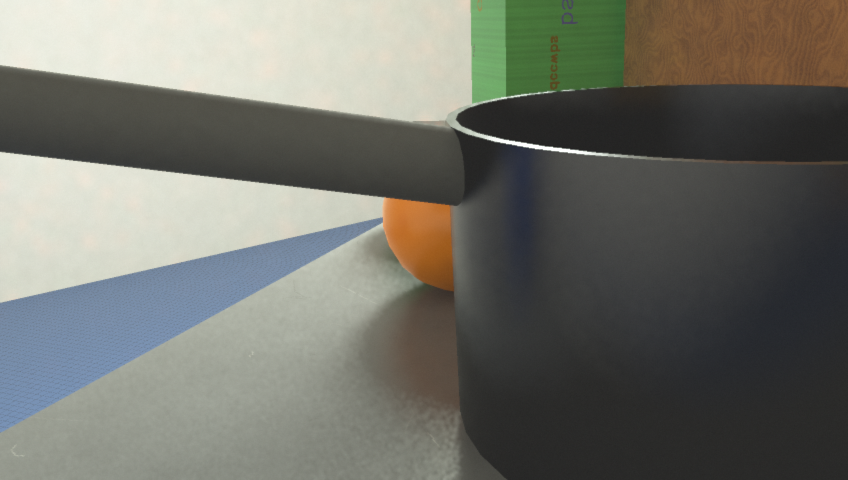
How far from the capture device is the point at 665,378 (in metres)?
0.193

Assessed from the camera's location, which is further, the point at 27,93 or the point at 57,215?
the point at 57,215

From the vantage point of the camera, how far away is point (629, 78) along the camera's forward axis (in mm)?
530

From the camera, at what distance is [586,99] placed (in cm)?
32.5

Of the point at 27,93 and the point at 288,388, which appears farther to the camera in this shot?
the point at 288,388

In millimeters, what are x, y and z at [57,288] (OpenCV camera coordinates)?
(-1361, 180, 3148)

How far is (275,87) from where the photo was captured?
3575 mm

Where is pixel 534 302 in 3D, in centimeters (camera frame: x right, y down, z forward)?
(2.7, 1.6, 21.0)

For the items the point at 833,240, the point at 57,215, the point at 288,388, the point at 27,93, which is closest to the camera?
the point at 833,240

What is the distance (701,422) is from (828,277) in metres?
0.043

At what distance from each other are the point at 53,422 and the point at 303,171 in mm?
131

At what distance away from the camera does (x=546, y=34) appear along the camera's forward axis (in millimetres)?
521

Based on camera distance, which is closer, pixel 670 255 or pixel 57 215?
pixel 670 255

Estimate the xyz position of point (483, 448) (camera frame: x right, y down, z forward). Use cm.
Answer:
(1.7, 6.1, 24.7)

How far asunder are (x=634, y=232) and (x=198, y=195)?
3399 mm

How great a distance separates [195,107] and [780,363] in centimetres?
15.2

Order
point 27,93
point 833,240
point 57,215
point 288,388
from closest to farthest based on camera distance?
1. point 833,240
2. point 27,93
3. point 288,388
4. point 57,215

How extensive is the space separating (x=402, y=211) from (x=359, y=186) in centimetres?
13.6

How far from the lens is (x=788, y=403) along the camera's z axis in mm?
185

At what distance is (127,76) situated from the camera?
316.7 centimetres

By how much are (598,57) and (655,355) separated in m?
0.376

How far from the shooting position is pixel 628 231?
18.8 centimetres

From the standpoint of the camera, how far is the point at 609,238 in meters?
0.191
